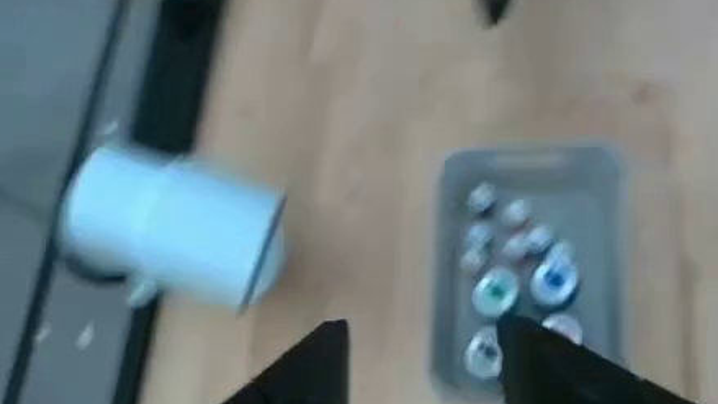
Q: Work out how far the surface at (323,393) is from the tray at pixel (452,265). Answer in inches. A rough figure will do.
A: 15 inches.
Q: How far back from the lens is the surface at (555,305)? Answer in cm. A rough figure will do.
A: 43 centimetres.
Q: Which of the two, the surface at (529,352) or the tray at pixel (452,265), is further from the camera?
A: The tray at pixel (452,265).
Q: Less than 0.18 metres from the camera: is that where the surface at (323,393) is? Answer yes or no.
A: Yes.
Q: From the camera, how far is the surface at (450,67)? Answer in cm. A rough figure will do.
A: 55 centimetres.
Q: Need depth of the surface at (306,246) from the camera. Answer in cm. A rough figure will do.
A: 53 centimetres.
